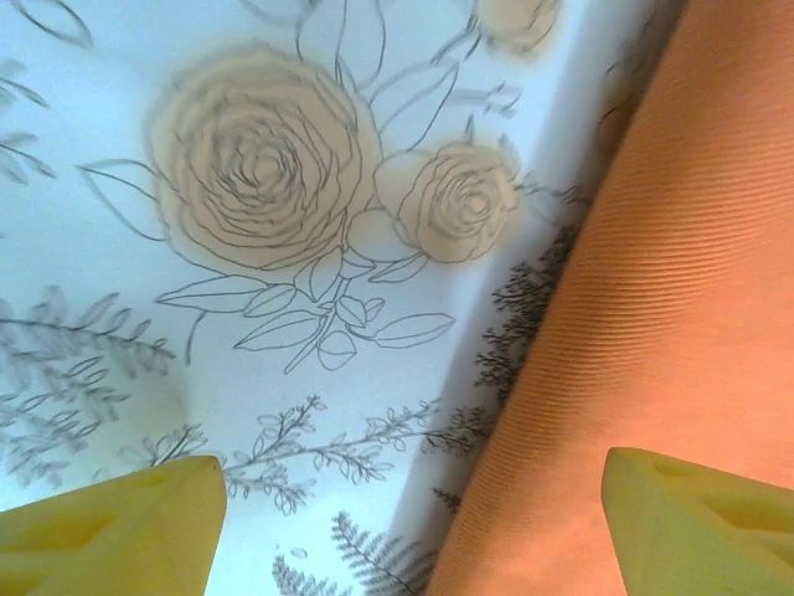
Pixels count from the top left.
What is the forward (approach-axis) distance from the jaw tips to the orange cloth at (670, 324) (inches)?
0.8 inches

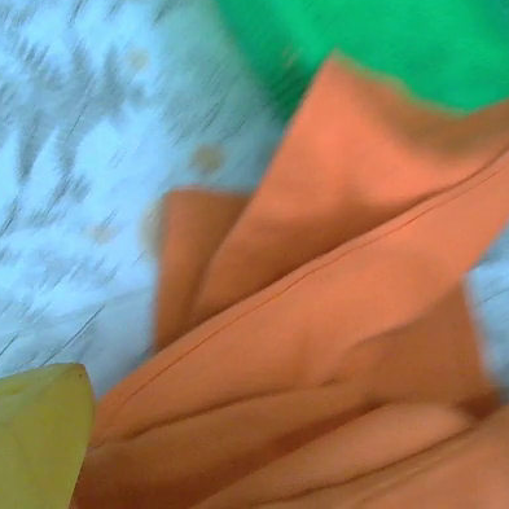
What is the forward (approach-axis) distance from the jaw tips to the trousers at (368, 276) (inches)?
5.9 inches

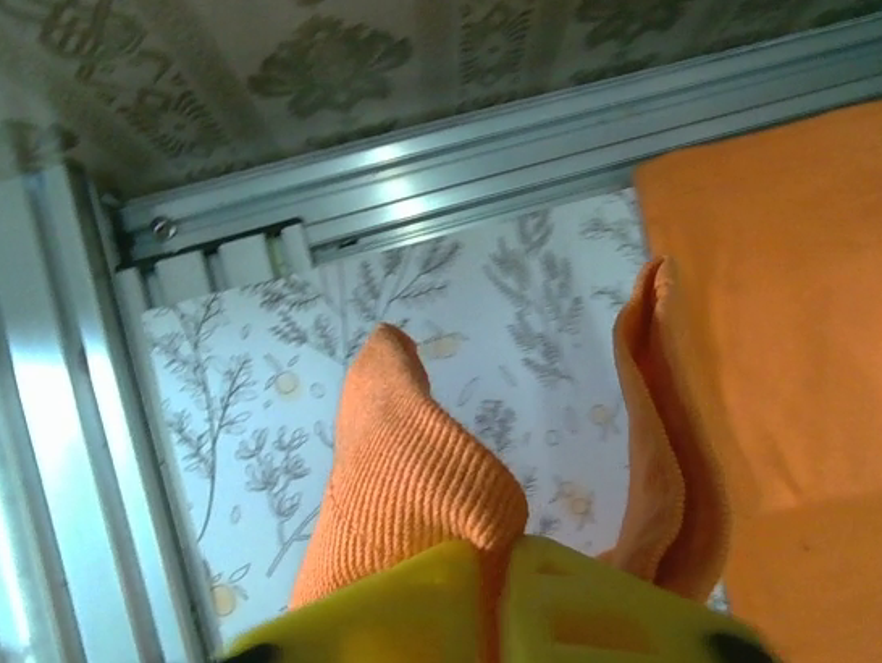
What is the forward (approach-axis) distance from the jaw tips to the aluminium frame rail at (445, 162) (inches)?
10.0 inches

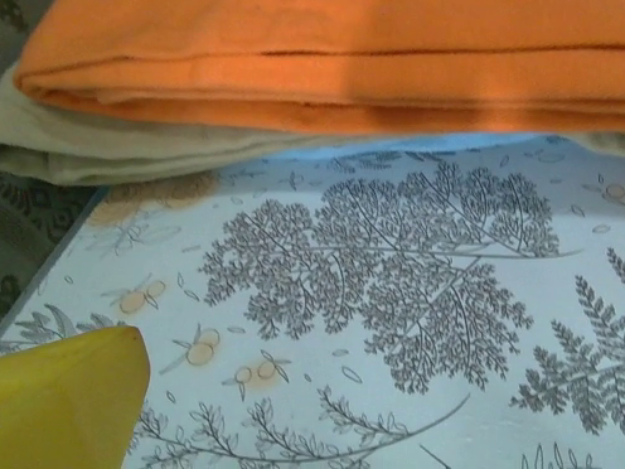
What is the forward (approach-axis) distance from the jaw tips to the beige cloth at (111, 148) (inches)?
5.6 inches

